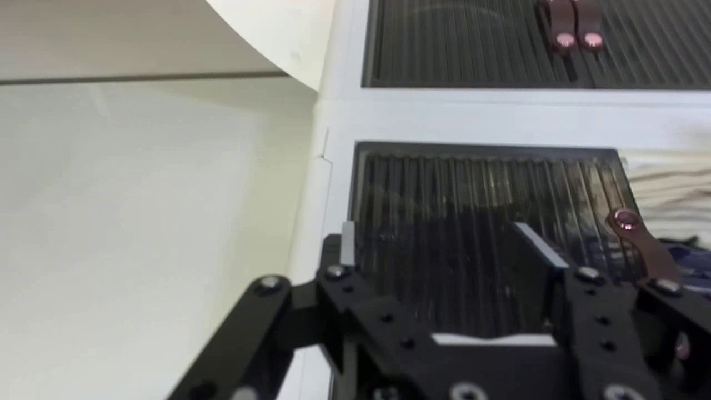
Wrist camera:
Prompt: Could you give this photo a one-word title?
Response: Cabinet

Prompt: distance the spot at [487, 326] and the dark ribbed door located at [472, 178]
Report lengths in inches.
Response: My estimate is 4.6 inches.

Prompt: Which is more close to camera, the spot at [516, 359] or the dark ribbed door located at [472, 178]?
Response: The spot at [516, 359], by the look of it.

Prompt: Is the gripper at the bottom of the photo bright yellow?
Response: No, it's mostly black.

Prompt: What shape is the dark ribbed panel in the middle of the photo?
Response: It is roughly rectangular.

